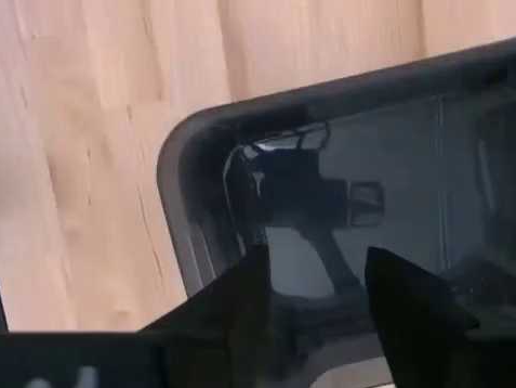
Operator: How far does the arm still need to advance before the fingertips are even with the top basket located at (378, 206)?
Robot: 126 millimeters
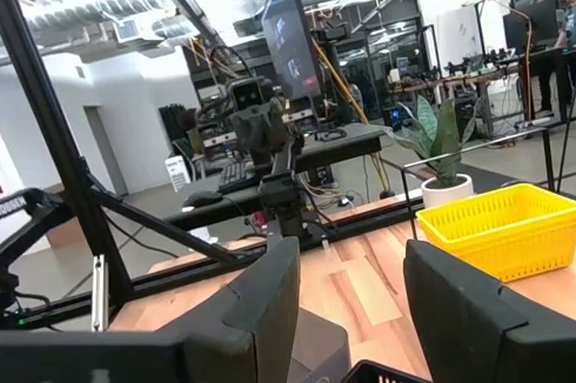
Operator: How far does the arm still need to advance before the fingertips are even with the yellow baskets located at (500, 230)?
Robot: 263 millimeters
